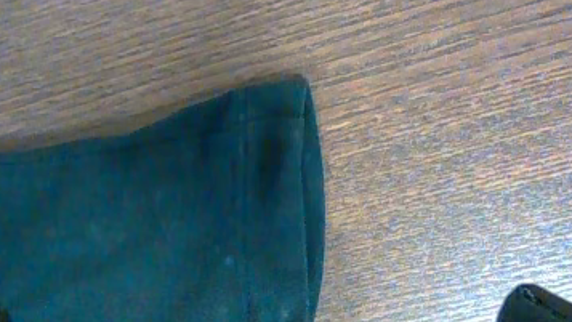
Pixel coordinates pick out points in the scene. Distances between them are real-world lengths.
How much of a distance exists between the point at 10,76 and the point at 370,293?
159 millimetres

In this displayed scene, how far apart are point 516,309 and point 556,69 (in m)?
0.115

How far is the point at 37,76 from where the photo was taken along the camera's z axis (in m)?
0.195

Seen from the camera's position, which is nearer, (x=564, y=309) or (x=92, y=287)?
(x=564, y=309)

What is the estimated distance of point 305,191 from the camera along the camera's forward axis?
0.183 m

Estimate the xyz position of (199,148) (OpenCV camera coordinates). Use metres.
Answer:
(-0.032, -0.005, 0.188)

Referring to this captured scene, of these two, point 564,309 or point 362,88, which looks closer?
point 564,309

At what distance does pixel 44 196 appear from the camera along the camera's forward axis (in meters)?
0.192

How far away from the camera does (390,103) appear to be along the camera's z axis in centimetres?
18.4

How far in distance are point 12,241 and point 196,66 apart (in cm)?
9.7

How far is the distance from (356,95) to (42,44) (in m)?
0.122

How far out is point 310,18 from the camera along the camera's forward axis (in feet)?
0.617

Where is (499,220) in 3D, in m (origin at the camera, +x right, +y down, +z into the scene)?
(0.071, 0.020, 0.178)

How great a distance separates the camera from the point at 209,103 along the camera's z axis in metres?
0.188

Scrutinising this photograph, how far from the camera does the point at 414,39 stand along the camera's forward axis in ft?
0.606

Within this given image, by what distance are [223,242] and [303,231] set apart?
0.094ft

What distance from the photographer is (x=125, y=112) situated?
0.191 metres

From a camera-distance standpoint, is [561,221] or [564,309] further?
[561,221]

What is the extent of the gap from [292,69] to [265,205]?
50 mm

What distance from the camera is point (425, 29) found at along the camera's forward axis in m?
0.185

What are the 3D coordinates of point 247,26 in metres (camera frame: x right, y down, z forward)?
(-0.014, -0.049, 0.190)
